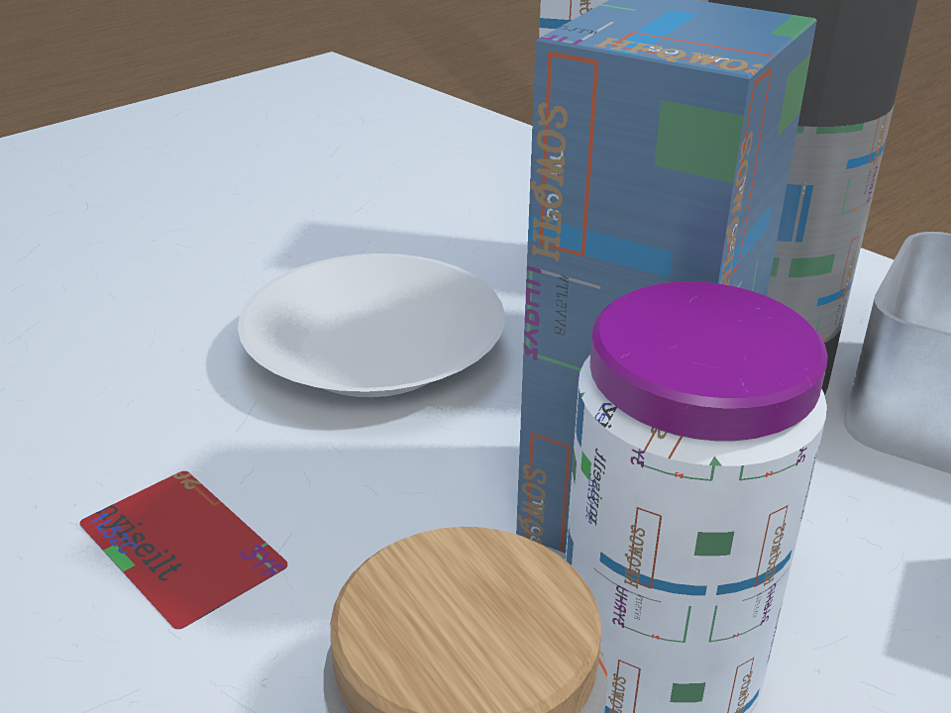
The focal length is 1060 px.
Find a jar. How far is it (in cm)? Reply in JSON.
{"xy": [692, 488], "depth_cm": 30.7}
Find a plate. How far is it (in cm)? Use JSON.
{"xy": [371, 323], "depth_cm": 60.6}
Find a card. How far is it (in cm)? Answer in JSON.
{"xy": [182, 548], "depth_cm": 45.6}
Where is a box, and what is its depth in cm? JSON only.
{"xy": [644, 189], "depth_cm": 35.3}
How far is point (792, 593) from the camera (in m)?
0.438
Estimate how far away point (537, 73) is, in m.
0.353
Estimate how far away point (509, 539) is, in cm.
28.6
